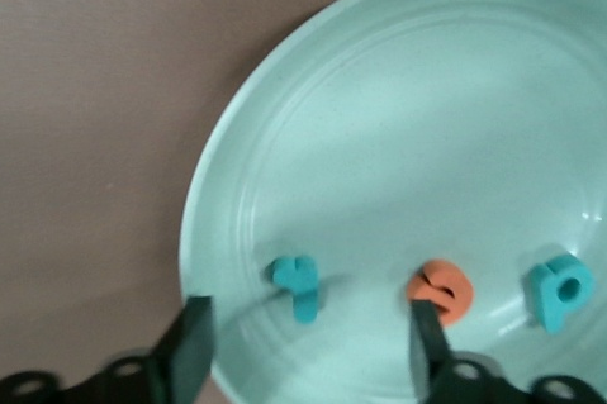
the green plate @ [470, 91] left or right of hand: Right.
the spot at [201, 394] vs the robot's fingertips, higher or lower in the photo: Lower.
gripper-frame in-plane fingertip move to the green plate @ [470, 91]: 0.055 m to the right and 0.077 m up.
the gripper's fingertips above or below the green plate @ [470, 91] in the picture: Below.
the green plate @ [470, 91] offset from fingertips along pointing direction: 0.019 m.
